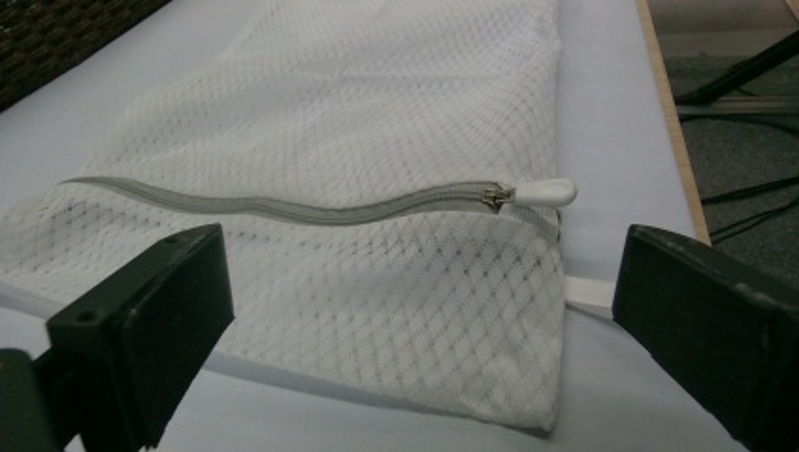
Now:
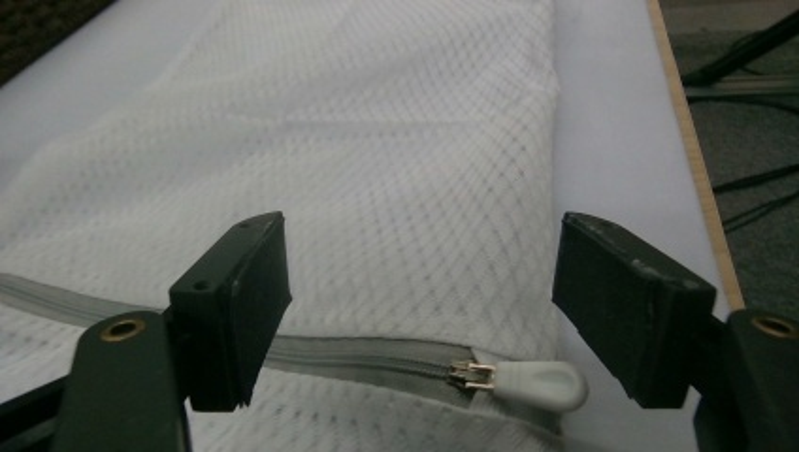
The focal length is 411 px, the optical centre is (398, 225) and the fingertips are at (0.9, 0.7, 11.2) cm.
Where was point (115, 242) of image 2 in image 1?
[205, 160]
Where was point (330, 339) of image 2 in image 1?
[391, 201]
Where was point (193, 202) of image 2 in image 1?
[268, 132]
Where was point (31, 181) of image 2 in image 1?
[133, 118]
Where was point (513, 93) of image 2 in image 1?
[525, 53]
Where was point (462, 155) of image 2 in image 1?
[485, 97]
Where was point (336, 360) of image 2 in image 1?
[397, 208]
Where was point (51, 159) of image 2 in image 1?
[148, 103]
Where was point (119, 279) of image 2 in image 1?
[213, 184]
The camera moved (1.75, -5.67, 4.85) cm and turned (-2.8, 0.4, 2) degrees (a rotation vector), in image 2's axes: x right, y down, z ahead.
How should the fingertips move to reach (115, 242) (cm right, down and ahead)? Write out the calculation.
In image 1: (205, 160)
Lens distortion: small
Without the rotation = (205, 160) rotated by (2.8, -0.4, -2) degrees = (197, 146)
Disparity in y = 146 - 242 = -96 px
Pixels from centre = 146 - 225 = -79 px
Depth = (focal length * move down - pixels from centre * move ahead) / disparity = (411 * (-5.67) - (-79) * 4.85) / (-96) = (-2330.37 - (-383.15)) / (-96) = -1947.22 / (-96) = 20.3 cm
Right of the camera = (x - centre x) * depth / focal length = (115 - 398) * 20.3 / 411 = -14.0 cm
Down from the camera = (y - centre y) * depth / focal length = (242 - 225) * 20.3 / 411 = 0.8 cm
From the fingertips = (right, down, depth) - fingertips = (-14.0, 0.8, 20.3) - (0.9, 0.7, 11.2) = (-14.9, 0.1, 9.1) cm
Is that point where the fingertips would close? no
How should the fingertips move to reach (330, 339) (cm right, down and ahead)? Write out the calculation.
In image 1: (391, 201)
Lens distortion: small
Without the rotation = (391, 201) rotated by (2.8, -0.4, -2) degrees = (387, 181)
Disparity in y = 181 - 339 = -158 px
Pixels from centre = 181 - 225 = -44 px
Depth = (focal length * move down - pixels from centre * move ahead) / disparity = (411 * (-5.67) - (-44) * 4.85) / (-158) = (-2330.37 - (-213.4)) / (-158) = -2116.97 / (-158) = 13.4 cm
Right of the camera = (x - centre x) * depth / focal length = (330 - 398) * 13.4 / 411 = -2.2 cm
Down from the camera = (y - centre y) * depth / focal length = (339 - 225) * 13.4 / 411 = 3.7 cm
From the fingertips = (right, down, depth) - fingertips = (-2.2, 3.7, 13.4) - (0.9, 0.7, 11.2) = (-3.1, 3.0, 2.2) cm
Is that point where the fingertips would close? no
